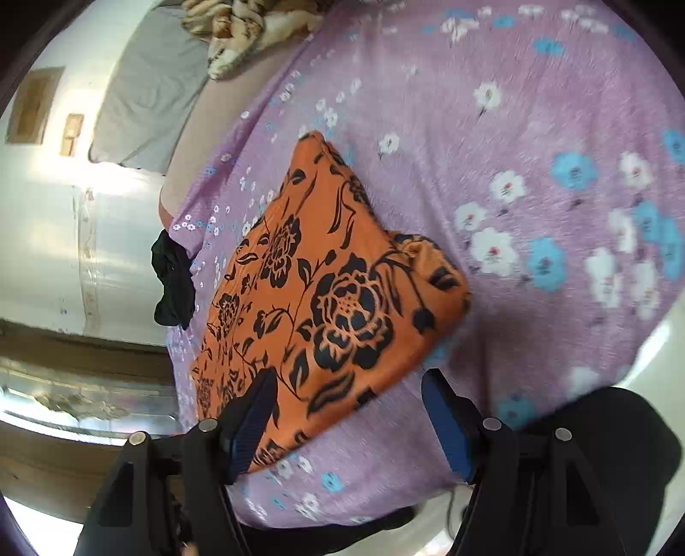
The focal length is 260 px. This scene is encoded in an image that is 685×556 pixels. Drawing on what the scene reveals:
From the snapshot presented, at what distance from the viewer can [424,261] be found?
0.130m

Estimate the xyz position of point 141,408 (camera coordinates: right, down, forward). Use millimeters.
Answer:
(-974, 513, 898)

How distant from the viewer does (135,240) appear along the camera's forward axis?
76.9cm

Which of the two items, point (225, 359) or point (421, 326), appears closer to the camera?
point (421, 326)

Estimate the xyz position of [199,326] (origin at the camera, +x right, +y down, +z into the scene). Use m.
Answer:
(-0.316, 0.055, 0.509)

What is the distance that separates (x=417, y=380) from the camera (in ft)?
0.507

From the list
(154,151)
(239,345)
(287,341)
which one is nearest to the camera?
(287,341)

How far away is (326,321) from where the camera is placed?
16.2cm

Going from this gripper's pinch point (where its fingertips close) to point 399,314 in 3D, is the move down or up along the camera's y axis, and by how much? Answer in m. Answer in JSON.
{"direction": "up", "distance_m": 0.030}

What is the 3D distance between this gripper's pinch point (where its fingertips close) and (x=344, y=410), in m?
0.032

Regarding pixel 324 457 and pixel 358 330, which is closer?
pixel 358 330

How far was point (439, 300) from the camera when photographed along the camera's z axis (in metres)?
0.114

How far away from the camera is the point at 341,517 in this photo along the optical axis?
0.603 ft

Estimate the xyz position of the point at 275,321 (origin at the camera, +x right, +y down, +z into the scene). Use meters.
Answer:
(-0.059, 0.018, 0.216)

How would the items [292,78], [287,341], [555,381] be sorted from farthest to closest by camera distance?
1. [292,78]
2. [287,341]
3. [555,381]

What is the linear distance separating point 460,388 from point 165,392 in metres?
1.349

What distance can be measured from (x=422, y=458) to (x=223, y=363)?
0.874 feet

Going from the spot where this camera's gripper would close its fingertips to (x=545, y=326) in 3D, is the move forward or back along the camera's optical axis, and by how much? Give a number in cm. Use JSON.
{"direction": "back", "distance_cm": 2.5}

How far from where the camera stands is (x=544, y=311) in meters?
0.105

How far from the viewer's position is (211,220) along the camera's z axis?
59.0cm

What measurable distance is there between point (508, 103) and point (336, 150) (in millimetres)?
174

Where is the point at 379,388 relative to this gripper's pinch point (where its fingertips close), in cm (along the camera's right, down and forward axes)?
(1.6, 0.8, 0.1)

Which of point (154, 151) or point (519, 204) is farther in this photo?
point (154, 151)

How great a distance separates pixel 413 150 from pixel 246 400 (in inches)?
7.68

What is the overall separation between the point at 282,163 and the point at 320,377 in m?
0.288

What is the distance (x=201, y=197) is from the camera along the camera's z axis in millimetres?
583

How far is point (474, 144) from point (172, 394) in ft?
4.621
